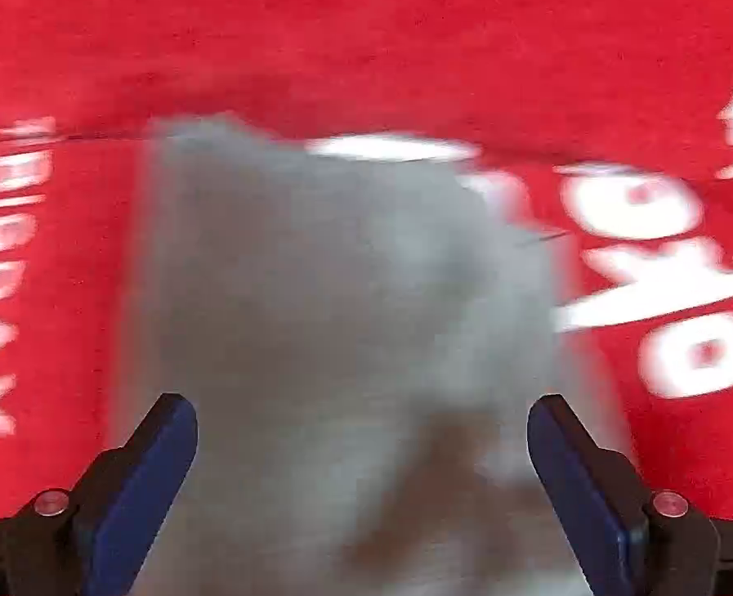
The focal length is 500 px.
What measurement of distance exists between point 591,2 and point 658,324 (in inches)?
8.01

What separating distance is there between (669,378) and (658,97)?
7.04 inches

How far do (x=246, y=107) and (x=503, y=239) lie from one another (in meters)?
0.170

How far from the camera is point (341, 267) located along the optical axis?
0.257 m

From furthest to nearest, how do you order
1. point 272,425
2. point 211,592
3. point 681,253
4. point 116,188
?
point 681,253 > point 116,188 > point 272,425 > point 211,592

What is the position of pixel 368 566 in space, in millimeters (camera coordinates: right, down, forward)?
(1, 113, 191)

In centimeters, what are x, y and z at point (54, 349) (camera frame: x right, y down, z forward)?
(-15.6, 2.8, 21.7)

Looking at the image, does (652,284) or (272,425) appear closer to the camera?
(272,425)

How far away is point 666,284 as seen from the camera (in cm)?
31.1

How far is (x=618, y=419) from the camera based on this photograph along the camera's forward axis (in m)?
0.251

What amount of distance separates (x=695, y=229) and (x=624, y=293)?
0.128m

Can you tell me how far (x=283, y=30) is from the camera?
0.228 meters

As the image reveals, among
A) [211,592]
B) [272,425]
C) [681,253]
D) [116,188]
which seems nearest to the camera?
[211,592]

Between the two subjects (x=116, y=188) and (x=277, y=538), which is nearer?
(x=277, y=538)

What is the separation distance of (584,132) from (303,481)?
27.3cm

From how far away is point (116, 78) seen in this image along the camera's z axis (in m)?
0.245

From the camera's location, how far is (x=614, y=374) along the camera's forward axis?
26.5cm

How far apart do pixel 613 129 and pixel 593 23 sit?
3.58 inches

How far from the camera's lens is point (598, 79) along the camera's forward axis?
0.259m

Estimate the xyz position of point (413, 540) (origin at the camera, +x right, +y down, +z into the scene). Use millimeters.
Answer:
(20, 105, 199)

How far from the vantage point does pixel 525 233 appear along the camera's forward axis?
295 millimetres

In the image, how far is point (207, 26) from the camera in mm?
221

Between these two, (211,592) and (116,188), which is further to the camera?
(116,188)
